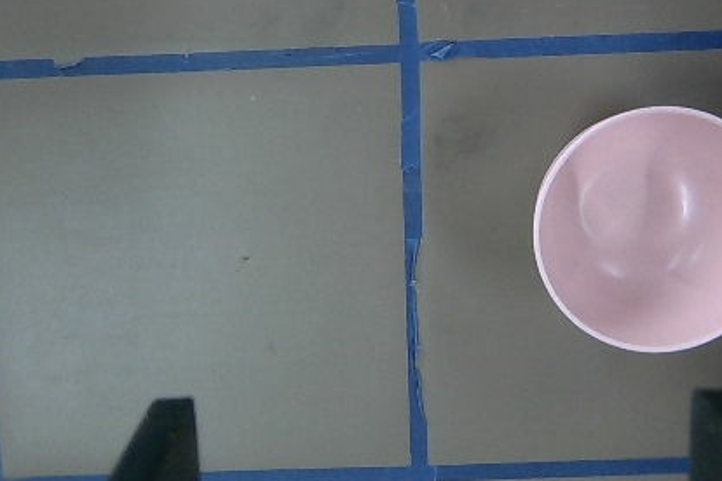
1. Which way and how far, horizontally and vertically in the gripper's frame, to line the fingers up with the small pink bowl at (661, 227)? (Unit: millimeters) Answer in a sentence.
Move 137mm right and 28mm down.
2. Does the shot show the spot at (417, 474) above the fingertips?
No.
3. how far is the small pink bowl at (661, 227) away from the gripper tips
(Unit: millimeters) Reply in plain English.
Distance from the fingertips to the small pink bowl at (661, 227): 308mm.
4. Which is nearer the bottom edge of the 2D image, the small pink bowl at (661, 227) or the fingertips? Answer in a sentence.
The fingertips are closer to the bottom edge than the small pink bowl at (661, 227).
